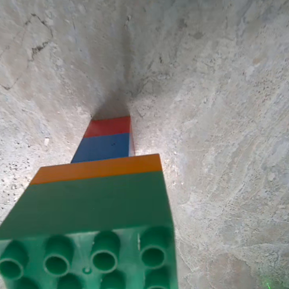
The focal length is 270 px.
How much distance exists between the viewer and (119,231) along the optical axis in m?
0.086

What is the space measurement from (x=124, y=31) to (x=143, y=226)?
0.146m

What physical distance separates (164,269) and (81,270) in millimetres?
28

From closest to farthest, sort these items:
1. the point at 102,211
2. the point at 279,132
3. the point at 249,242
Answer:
the point at 102,211 → the point at 279,132 → the point at 249,242

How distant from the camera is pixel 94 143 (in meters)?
0.169

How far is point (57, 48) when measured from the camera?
19.3 cm

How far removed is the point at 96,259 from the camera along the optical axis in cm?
8.6

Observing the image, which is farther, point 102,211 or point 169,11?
point 169,11

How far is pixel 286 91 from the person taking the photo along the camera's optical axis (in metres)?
0.215

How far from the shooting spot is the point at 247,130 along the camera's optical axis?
223mm

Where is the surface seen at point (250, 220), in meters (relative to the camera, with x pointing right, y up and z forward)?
(0.095, -0.065, 0.251)

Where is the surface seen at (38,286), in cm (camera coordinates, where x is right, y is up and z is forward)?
(-3.8, -4.7, 9.0)

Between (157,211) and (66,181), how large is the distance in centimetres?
4.8

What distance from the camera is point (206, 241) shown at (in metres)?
0.257

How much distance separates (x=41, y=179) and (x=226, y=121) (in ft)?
0.496

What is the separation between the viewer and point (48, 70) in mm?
197

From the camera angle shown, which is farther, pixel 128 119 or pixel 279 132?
pixel 279 132

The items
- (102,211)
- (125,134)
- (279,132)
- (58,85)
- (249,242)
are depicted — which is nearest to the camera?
(102,211)

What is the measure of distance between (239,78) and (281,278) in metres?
0.196

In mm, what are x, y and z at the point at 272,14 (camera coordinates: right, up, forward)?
(84, 80, 198)

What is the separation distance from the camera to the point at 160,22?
194mm

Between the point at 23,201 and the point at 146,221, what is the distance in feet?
0.181

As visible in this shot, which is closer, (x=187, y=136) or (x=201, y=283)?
(x=187, y=136)
